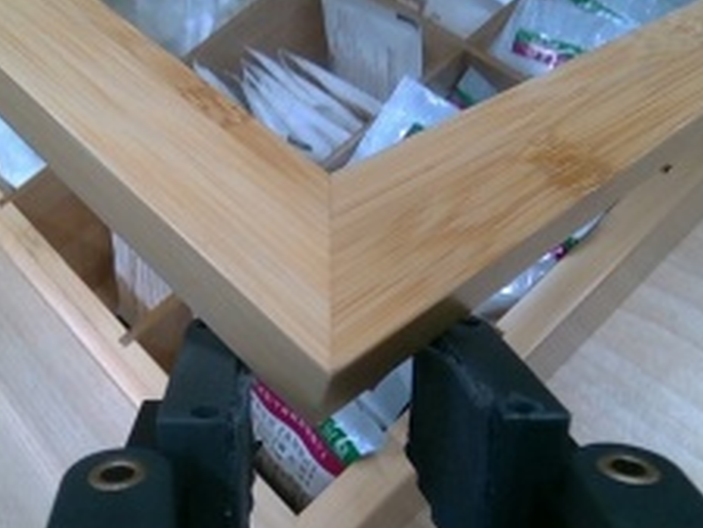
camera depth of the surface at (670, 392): 24.2 cm
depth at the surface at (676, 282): 26.2 cm
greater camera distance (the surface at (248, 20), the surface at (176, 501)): the surface at (248, 20)
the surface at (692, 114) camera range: 13.4 cm
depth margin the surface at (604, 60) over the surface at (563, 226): 4.1 cm
